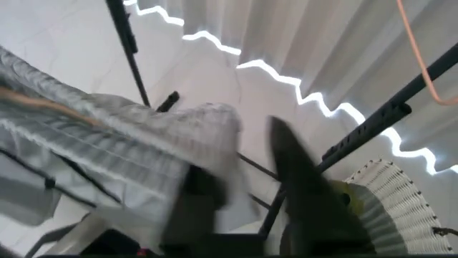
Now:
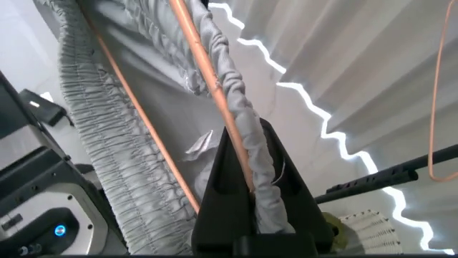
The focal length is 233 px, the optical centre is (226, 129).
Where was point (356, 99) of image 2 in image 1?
[318, 55]
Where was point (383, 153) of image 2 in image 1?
[364, 98]
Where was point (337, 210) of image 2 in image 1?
[339, 172]
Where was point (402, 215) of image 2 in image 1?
[401, 150]
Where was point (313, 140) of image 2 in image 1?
[292, 110]
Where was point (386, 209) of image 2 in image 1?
[385, 150]
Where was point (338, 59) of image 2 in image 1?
[286, 21]
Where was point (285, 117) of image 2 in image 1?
[257, 98]
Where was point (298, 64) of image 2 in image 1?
[250, 40]
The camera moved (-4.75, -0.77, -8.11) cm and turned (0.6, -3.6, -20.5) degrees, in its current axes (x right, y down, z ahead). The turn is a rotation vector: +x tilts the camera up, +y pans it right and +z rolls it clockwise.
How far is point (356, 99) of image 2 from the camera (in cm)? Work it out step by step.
Same point in image 1: (318, 55)
Lens distortion: small
Corrected for the turn = (318, 55) rotated by (-0.6, 3.6, 20.5) degrees = (355, 96)
Disparity in y = 96 - 99 = -3 px, too small to triangulate
Depth ≈ 116.1 cm
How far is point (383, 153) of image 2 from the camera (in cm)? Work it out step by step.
Same point in image 1: (364, 98)
Lens distortion: small
Corrected for the turn = (364, 98) rotated by (-0.6, 3.6, 20.5) degrees = (386, 154)
Disparity in x = 386 - 383 = 3 px, too small to triangulate
Depth ≈ 122.6 cm
